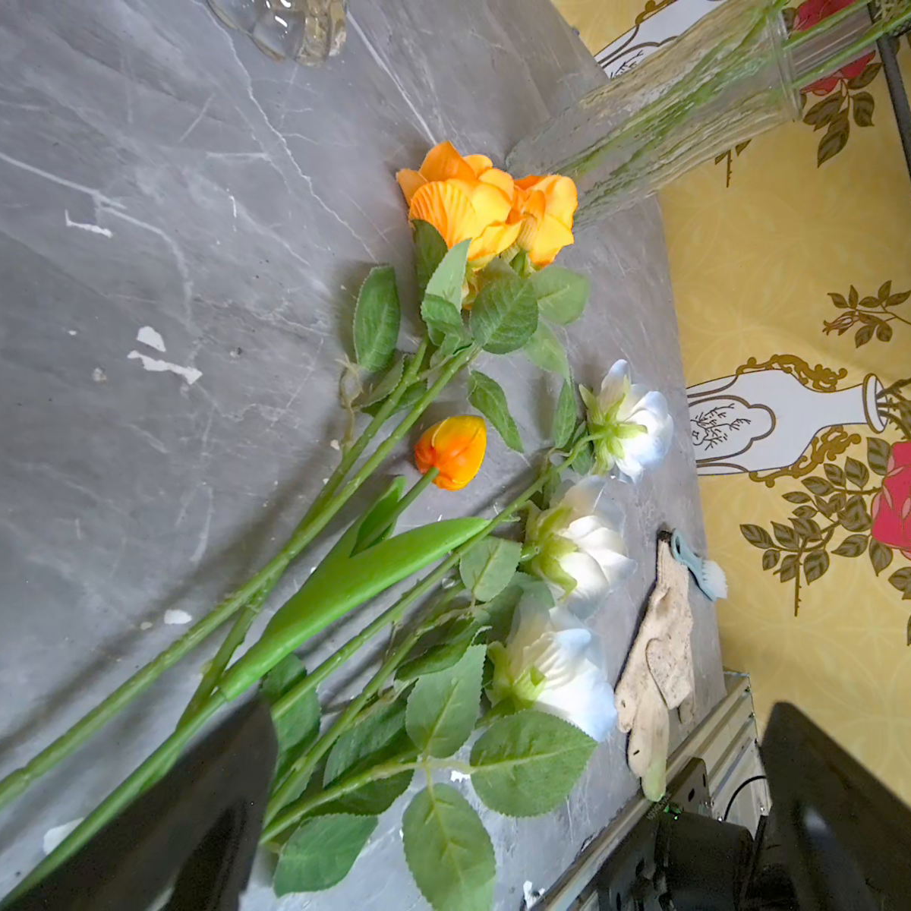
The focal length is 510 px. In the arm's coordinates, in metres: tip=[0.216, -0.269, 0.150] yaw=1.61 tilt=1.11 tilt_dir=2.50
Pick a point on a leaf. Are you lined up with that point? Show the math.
Leaf: at (531, 751)
Where the gripper would land if lowered straight down: (209, 676)
Gap right in the picture ≈ 0.132 m
Gap up in the picture ≈ -0.039 m
Picture right, in the arm's axes = (cos(yaw), sin(yaw)) = (cos(1.61), sin(1.61)) = (-0.039, 0.999)
Picture up, in the arm's axes = (-sin(yaw), cos(yaw)) = (-0.999, -0.039)
Move = gap right × picture right + gap up × picture up = 0.132 × (-0.039, 0.999) + (-0.039) × (-0.999, -0.039) = (0.034, 0.133) m
Goal = tip + move = (0.216, -0.269) + (0.034, 0.133) = (0.250, -0.136) m
Distance to move = √(0.034² + 0.133²) = 0.137 m
Lined up (within 0.02 m)? 0.137 ≥ 0.02, so no
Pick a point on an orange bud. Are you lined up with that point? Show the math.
Orange bud: at (455, 441)
Where the gripper would land if lowered straight down: (209, 676)
Gap right in the picture ≈ 0.100 m
Gap up in the picture ≈ 0.099 m
Picture right, in the arm's axes = (cos(yaw), sin(yaw)) = (cos(1.61), sin(1.61)) = (-0.039, 0.999)
Picture up, in the arm's axes = (-sin(yaw), cos(yaw)) = (-0.999, -0.039)
Move = gap right × picture right + gap up × picture up = 0.100 × (-0.039, 0.999) + 0.099 × (-0.999, -0.039) = (-0.103, 0.096) m
Goal = tip + move = (0.216, -0.269) + (-0.103, 0.096) = (0.113, -0.173) m
Distance to move = √((-0.103)² + 0.096²) = 0.141 m
Lined up (within 0.02 m)? 0.141 ≥ 0.02, so no
